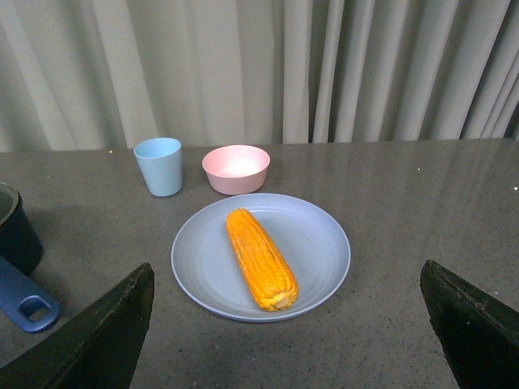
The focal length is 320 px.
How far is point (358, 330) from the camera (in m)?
0.34
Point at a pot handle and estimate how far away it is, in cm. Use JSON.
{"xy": [35, 311], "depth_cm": 27.2}
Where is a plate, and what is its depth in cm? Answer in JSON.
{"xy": [312, 242], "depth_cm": 44.4}
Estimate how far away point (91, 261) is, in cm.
43.0
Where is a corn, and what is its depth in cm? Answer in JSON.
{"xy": [269, 277], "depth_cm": 34.7}
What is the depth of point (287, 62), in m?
0.64
